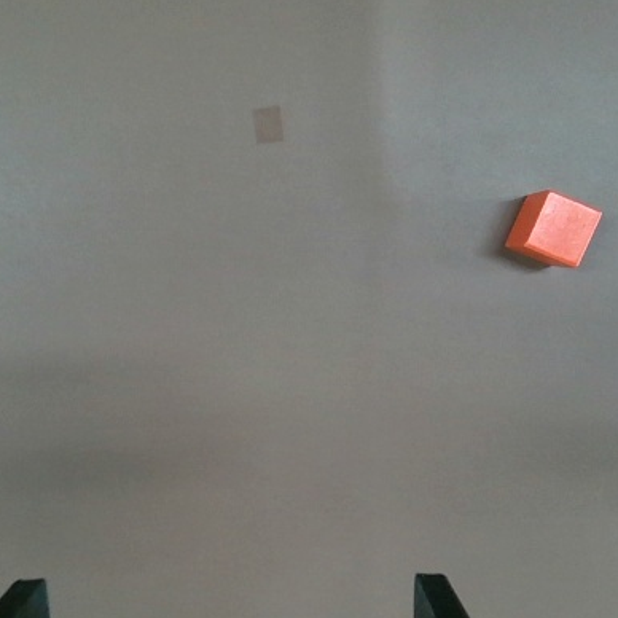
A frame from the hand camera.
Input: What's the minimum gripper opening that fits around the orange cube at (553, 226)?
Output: Probably around 6.1 cm.
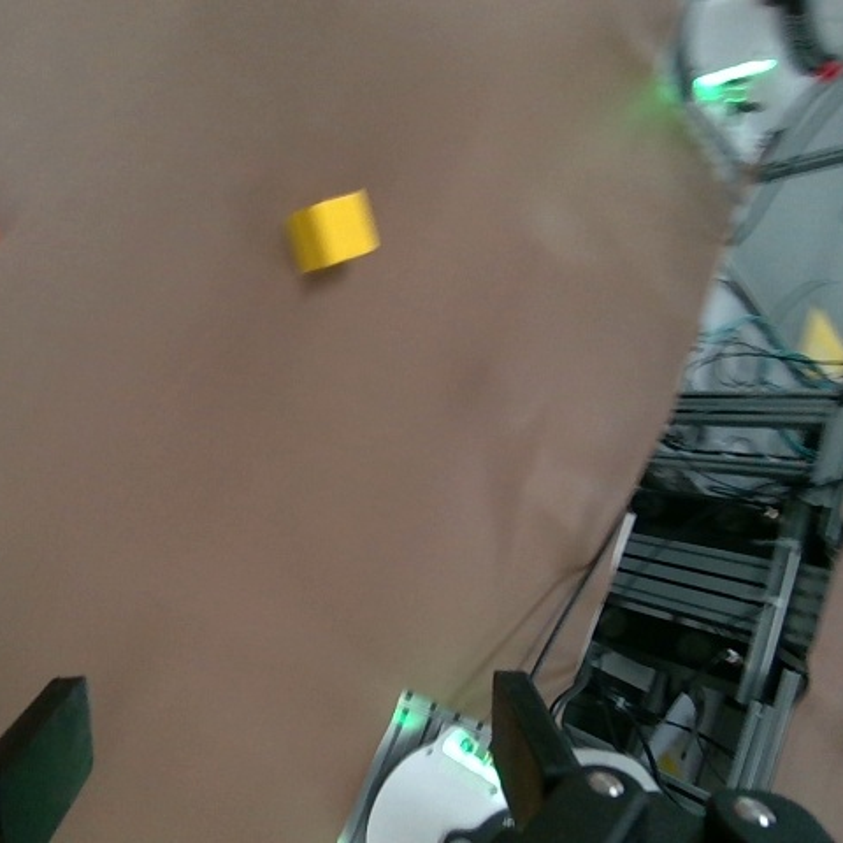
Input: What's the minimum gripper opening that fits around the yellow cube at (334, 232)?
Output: Probably around 5.0 cm.
